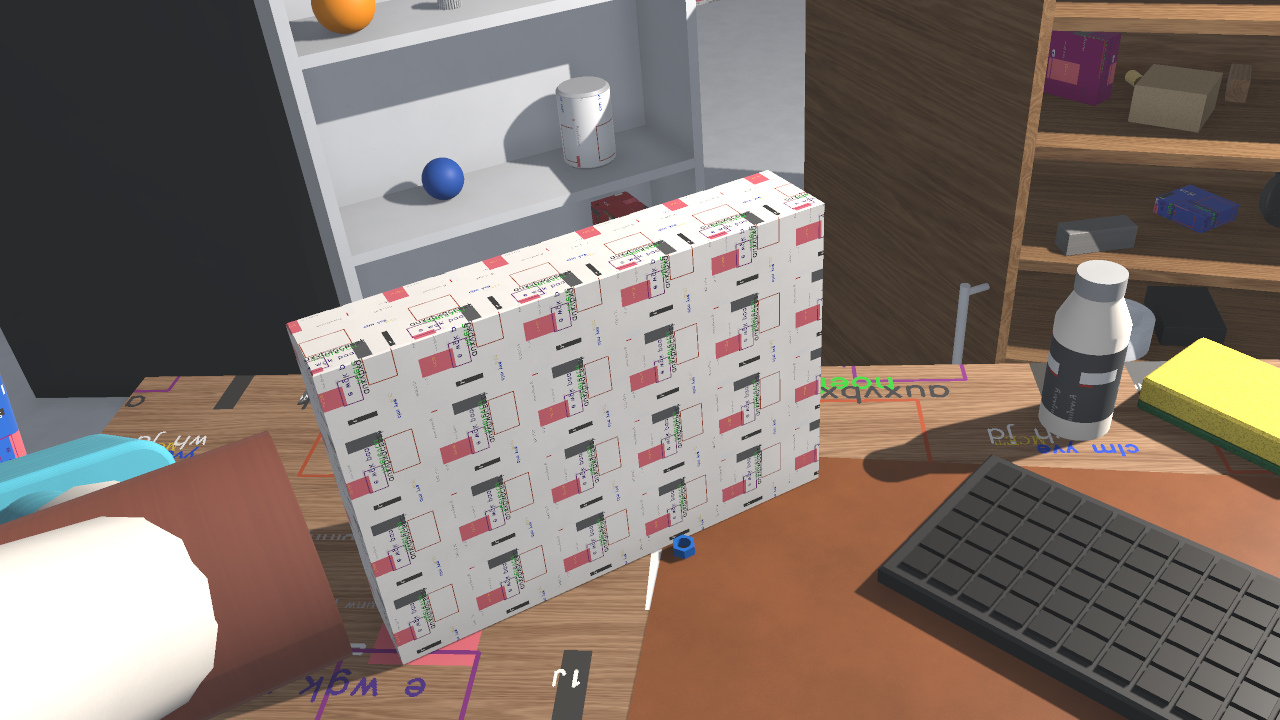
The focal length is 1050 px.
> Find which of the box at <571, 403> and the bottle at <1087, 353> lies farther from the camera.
The bottle.
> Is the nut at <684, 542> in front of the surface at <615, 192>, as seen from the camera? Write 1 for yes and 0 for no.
1
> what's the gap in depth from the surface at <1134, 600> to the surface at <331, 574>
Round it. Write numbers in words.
Nine centimetres.
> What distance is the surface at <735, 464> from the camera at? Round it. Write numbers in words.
Sixty-four centimetres.
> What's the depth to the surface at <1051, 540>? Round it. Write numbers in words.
Sixty-one centimetres.
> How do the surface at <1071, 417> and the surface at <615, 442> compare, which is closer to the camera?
The surface at <615, 442>.
